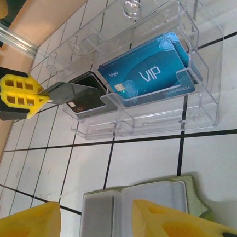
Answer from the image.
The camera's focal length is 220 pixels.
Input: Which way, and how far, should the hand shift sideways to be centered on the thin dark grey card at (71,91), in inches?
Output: left 1.0
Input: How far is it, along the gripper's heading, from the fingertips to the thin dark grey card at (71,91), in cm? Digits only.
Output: 20.1
